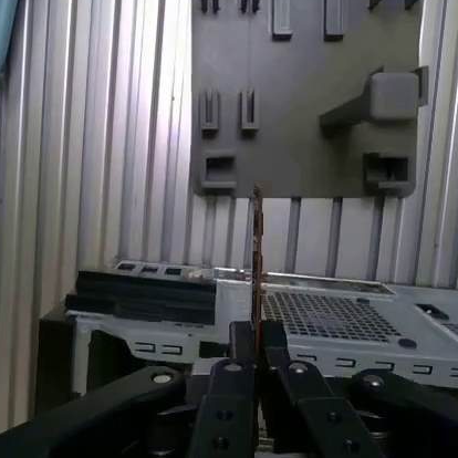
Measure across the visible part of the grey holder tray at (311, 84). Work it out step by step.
Real span ≈ 19.8 cm
Opposite edges: (193, 74), (426, 74)
Apparent span = 426 - 193 = 233 px
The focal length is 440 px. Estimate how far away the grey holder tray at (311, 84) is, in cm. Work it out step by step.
Depth = focal length · real span / apparent span = 440 · 19.8 / 233 = 37.4 cm
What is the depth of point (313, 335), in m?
0.26
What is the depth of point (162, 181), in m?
0.41
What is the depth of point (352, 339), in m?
0.26
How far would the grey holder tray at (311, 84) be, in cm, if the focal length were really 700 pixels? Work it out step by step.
Depth = focal length · real span / apparent span = 700 · 19.8 / 233 = 59.5 cm
